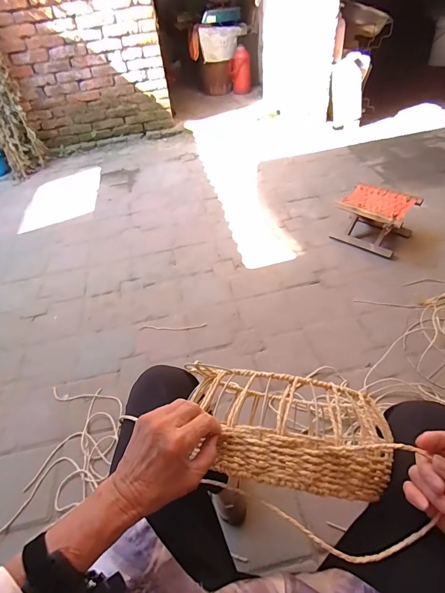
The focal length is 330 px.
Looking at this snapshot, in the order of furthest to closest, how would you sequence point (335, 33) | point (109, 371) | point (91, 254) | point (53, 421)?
point (335, 33) → point (91, 254) → point (109, 371) → point (53, 421)

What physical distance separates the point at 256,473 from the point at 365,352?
0.870 metres

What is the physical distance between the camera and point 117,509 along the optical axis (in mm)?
318

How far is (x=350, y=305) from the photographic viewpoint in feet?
4.108

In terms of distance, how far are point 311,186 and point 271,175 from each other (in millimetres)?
283

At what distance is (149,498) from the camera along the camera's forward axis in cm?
32.3

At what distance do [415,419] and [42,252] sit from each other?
1.772m

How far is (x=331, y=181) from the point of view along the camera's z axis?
6.499 feet

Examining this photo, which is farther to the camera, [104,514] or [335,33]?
[335,33]

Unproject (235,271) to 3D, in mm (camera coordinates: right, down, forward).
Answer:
(56, -112, 1472)

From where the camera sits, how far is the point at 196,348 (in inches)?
46.93

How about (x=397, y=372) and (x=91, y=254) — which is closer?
(x=397, y=372)

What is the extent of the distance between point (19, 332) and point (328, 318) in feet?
3.961

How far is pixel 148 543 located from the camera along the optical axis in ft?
1.208

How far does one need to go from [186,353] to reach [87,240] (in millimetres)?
928

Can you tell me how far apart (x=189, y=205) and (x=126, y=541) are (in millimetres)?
1746

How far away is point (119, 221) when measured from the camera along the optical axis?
1.847 m

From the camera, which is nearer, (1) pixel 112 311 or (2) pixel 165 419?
(2) pixel 165 419

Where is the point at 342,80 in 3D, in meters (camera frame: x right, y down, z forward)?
(0.832, -1.502, 2.307)

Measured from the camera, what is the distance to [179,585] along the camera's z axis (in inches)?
13.18

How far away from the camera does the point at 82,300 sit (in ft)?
4.662

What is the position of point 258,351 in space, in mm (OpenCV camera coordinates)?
(126, 191, 1157)

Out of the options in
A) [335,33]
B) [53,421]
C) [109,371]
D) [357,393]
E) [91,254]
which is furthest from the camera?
[335,33]
